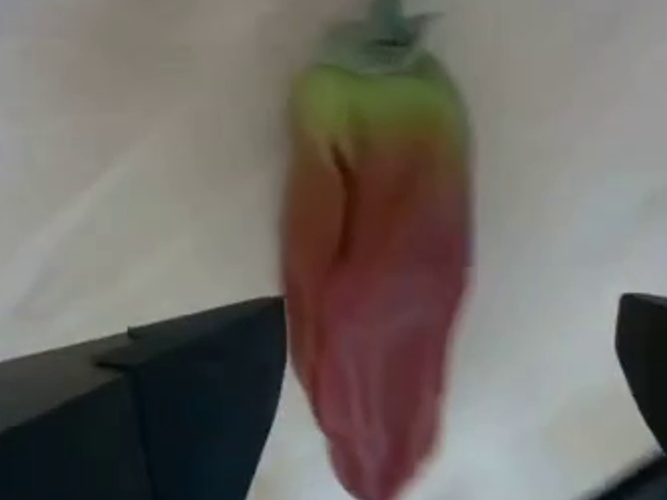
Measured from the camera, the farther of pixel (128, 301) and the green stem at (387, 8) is pixel (128, 301).
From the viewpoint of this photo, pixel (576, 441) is 21.0 cm away.
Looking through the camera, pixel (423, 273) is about 14.2 cm away.
